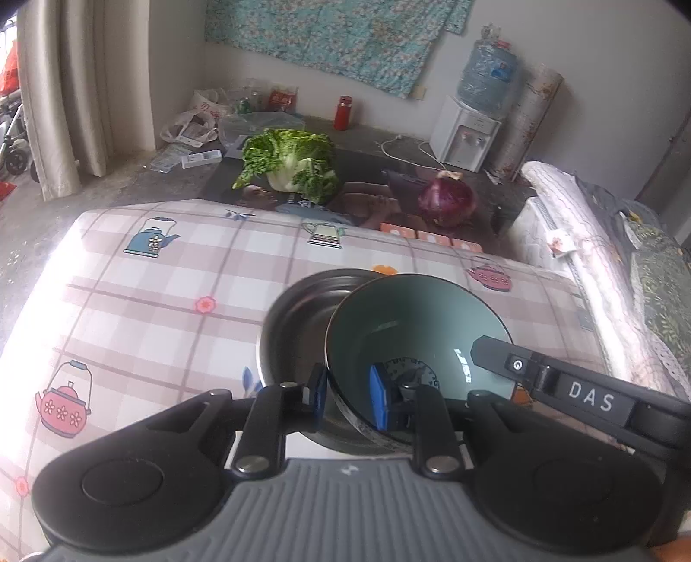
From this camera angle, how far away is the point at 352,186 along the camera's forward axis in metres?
0.571

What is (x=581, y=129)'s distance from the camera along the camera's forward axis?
148.2 centimetres

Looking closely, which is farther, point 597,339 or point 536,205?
point 536,205

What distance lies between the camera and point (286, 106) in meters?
1.655

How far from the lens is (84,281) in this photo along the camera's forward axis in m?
0.281

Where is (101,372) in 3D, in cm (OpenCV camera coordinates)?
(-23.1, 7.3, 23.0)

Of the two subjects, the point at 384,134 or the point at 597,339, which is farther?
the point at 384,134

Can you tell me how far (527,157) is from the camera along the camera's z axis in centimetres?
168.7

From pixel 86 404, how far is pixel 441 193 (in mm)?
555

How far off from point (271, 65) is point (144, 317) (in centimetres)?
178.2

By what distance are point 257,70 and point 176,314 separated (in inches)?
70.71

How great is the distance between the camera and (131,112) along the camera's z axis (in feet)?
3.554

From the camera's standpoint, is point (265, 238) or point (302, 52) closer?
point (265, 238)

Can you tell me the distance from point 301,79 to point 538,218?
61.24 inches

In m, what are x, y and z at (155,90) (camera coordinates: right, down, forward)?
(-0.887, -0.942, 1.064)

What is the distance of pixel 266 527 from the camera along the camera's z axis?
0.139ft

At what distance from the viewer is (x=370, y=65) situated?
1460 millimetres

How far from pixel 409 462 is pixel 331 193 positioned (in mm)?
504

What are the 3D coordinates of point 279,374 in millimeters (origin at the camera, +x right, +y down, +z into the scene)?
(-50, 59, 229)

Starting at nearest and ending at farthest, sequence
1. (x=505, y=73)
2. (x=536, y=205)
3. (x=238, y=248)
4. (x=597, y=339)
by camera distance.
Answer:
(x=238, y=248) < (x=597, y=339) < (x=536, y=205) < (x=505, y=73)

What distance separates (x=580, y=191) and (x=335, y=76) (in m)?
1.504

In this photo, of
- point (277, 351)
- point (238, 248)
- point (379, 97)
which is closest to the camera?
point (277, 351)

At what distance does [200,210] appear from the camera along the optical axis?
0.402 m
